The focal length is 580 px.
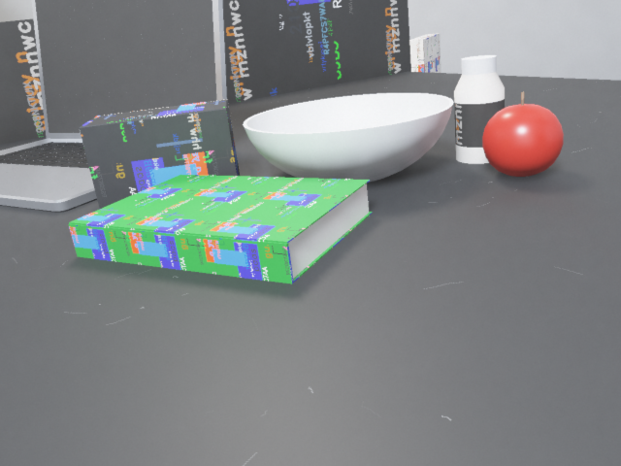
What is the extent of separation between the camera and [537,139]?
0.442 m

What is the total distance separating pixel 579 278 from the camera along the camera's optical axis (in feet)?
0.988

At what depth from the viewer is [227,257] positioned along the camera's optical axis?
351 mm

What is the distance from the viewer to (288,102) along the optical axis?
3.473ft

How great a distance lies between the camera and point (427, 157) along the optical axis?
570 millimetres

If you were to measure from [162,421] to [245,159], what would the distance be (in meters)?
0.453

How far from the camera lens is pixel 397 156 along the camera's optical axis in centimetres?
47.1

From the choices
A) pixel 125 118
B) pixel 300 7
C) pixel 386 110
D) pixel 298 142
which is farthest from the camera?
pixel 300 7

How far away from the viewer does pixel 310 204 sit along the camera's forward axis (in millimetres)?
387

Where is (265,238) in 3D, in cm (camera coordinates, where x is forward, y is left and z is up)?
(33.6, 2.6, -0.3)

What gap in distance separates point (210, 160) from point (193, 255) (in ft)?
0.555

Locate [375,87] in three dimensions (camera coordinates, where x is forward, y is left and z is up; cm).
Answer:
(111.3, -12.4, 27.9)

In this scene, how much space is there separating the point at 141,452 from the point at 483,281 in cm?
19.1

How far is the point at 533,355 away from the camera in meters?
0.242

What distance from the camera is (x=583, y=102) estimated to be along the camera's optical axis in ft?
2.436

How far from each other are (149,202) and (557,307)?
29.4cm

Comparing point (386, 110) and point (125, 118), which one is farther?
point (386, 110)

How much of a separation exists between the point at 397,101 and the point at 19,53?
68.9 cm

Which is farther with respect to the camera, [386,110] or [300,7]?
[300,7]

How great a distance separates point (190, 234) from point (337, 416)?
17.7 centimetres

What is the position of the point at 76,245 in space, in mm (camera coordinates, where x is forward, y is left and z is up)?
(415, 168, -9)

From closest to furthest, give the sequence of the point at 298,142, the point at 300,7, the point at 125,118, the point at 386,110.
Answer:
the point at 298,142
the point at 125,118
the point at 386,110
the point at 300,7
